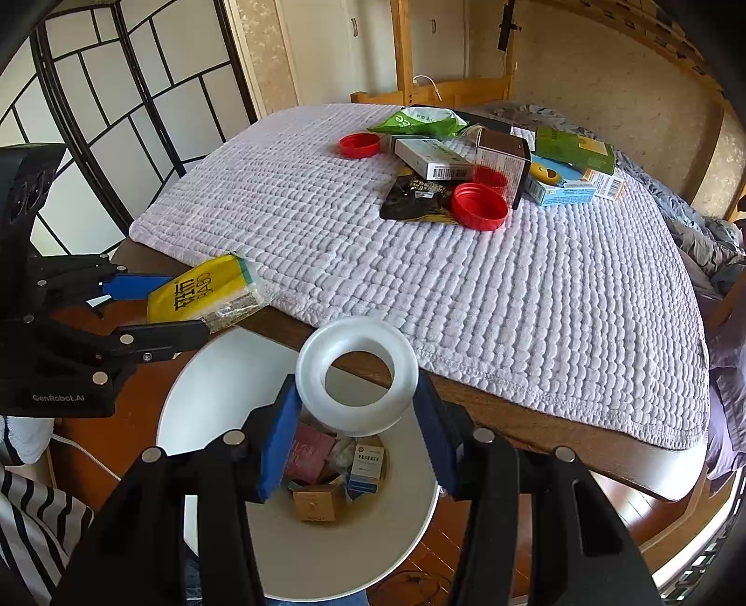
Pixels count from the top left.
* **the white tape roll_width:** 49 mm
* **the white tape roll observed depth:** 122 mm
